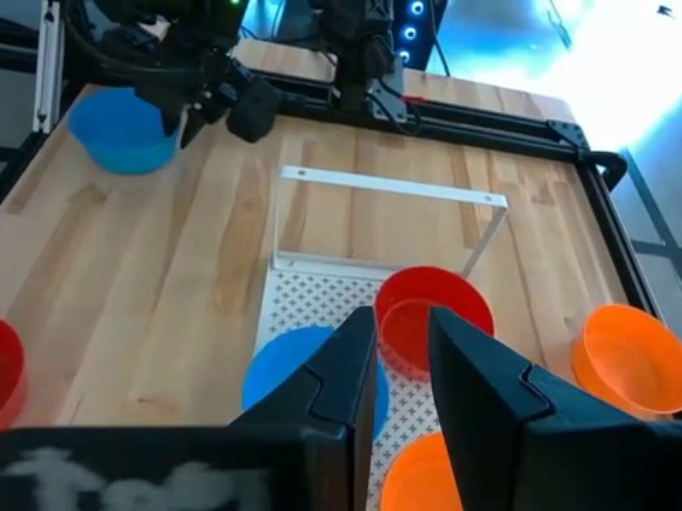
Pick the farther one: the spot at (515, 37) or the spot at (91, 142). -> spot at (515, 37)
What's the range from the camera to the spot at (256, 240) in inches? -> 20.6
I'm trying to tell which is farther from the camera, the spot at (130, 337) or the spot at (574, 242). -> spot at (574, 242)
How far does the spot at (515, 37) sit from the spot at (574, 242) in inches? -> 112.0
Does the spot at (27, 412) sit beyond the 30 inches mark from the camera? (yes/no) -> No.
How far does the spot at (607, 31) lie from the point of view of this shot in inches? -> 127.7
Tell me how far it is between the spot at (130, 337) and the spot at (27, 412). Give it in inches. -> 3.7
In the actual world, the spot at (256, 240) is how far from the spot at (91, 142) in inches? -> 8.8
